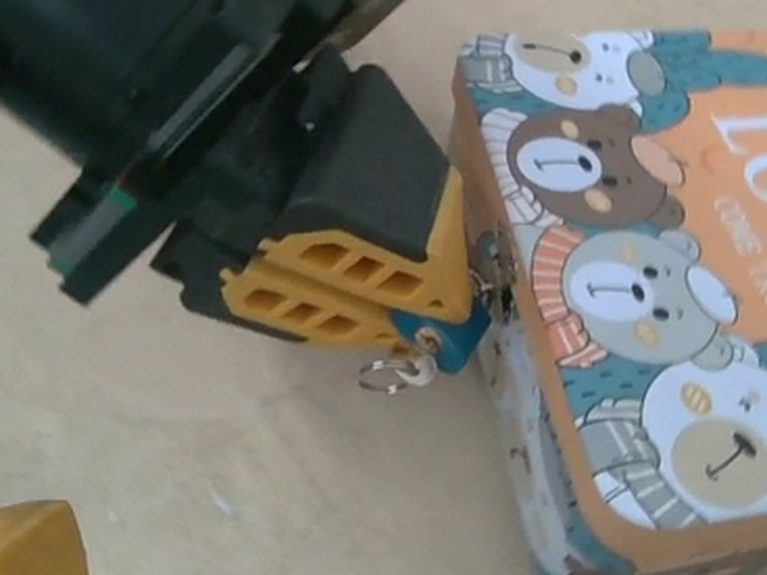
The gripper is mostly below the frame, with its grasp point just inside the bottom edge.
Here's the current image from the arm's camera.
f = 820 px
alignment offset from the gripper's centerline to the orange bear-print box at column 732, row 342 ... 8.0 cm right, then 4.9 cm down
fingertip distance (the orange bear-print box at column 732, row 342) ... 15.4 cm
